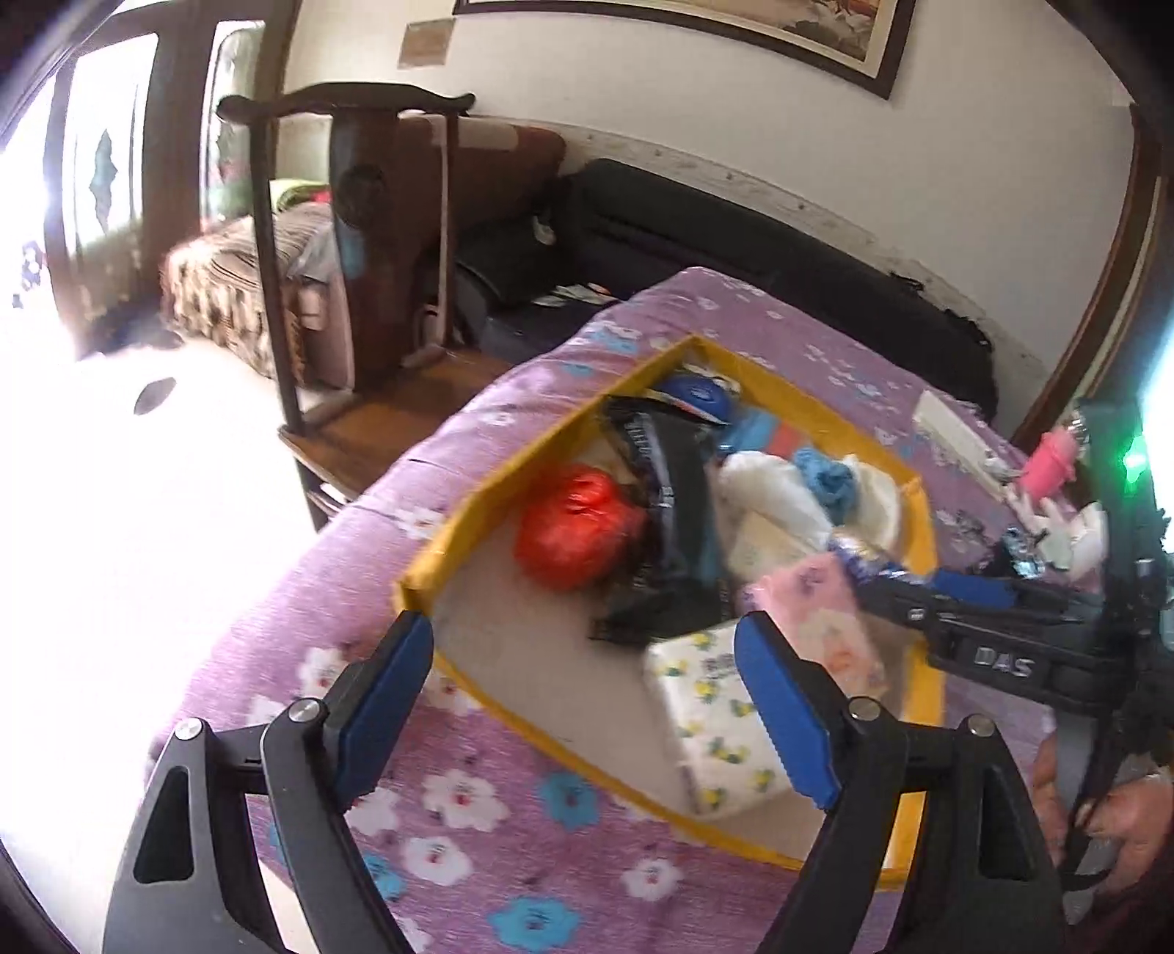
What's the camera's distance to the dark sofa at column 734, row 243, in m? 1.352
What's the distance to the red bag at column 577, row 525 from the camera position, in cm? 18.4
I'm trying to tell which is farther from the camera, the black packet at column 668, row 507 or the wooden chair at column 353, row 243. wooden chair
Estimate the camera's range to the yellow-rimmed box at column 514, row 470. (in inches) 7.4
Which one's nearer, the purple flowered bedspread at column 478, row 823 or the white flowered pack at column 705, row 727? purple flowered bedspread
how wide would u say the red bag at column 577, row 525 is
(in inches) 2.2
